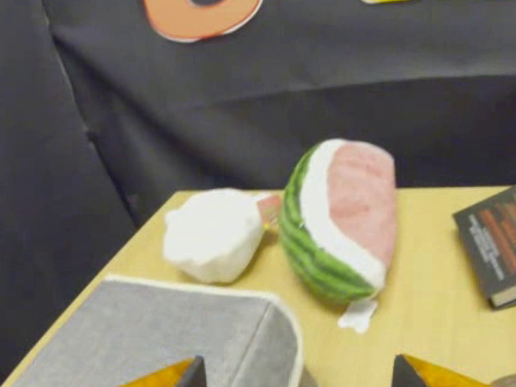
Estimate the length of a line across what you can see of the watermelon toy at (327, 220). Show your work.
True size ≈ 13.9 cm
Opposite edges: (279, 220), (395, 220)
Size in pixels = 395 - 279 = 116 px
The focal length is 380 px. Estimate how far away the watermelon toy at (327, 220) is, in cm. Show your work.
Distance = focal length · true size / size in pixels = 380 · 13.9 / 116 = 45.5 cm
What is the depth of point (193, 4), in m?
0.685
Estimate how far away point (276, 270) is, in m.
0.534
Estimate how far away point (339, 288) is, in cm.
39.6
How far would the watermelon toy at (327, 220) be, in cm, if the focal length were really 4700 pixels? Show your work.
Distance = focal length · true size / size in pixels = 4700 · 13.9 / 116 = 563.2 cm
